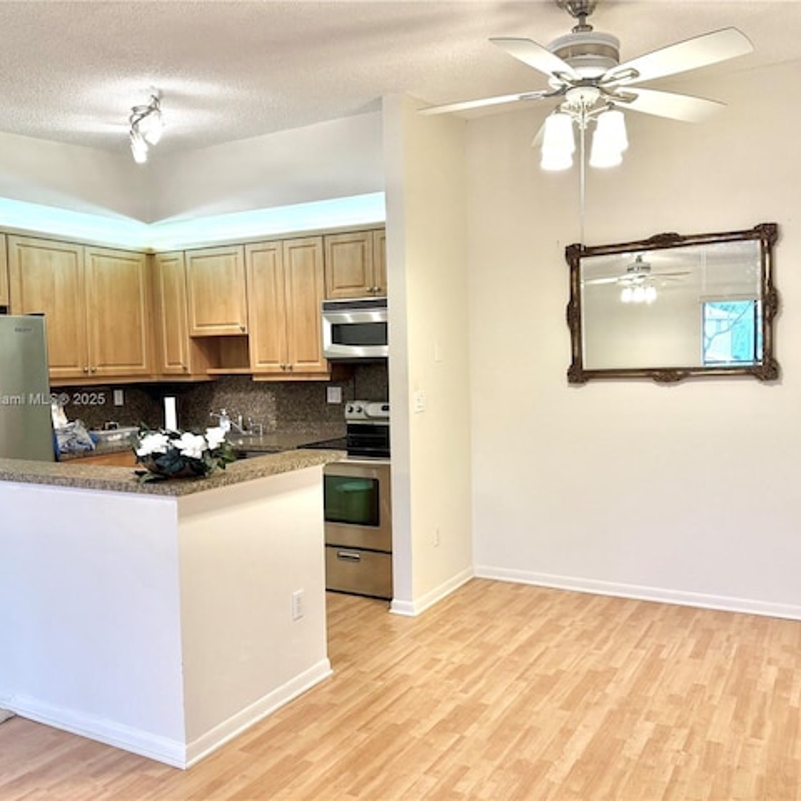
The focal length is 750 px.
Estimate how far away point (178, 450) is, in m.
2.66
